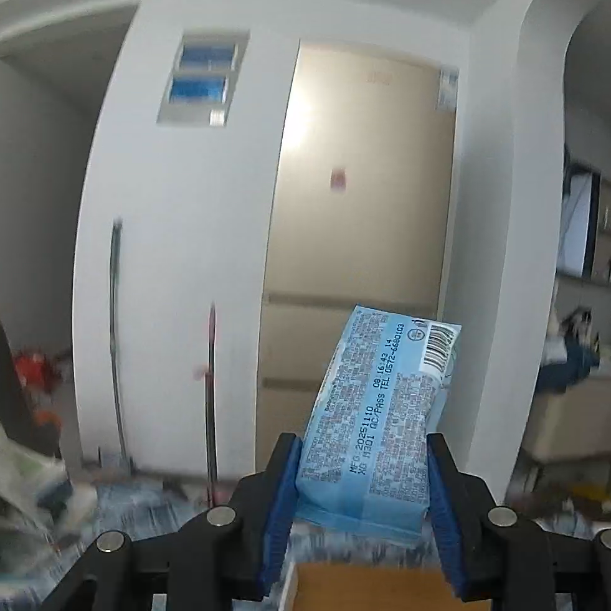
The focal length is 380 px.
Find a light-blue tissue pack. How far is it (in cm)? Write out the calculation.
Location: (376, 422)
Edges: (313, 411), (427, 433)
Apparent span = √((427 − 313)² + (433 − 411)²) = 116 px
Real span ≈ 3.5 cm
Distance from the camera = focal length × real span / apparent span = 380 × 3.5 / 116 = 11.5 cm
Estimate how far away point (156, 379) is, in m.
1.495
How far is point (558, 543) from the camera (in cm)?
6.6
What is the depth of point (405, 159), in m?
1.036
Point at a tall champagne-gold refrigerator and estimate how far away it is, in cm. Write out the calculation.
Location: (354, 272)
Edges: (268, 251), (441, 269)
Apparent span = √((441 − 268)² + (269 − 251)²) = 174 px
Real span ≈ 51.0 cm
Distance from the camera = focal length × real span / apparent span = 380 × 51.0 / 174 = 111.4 cm
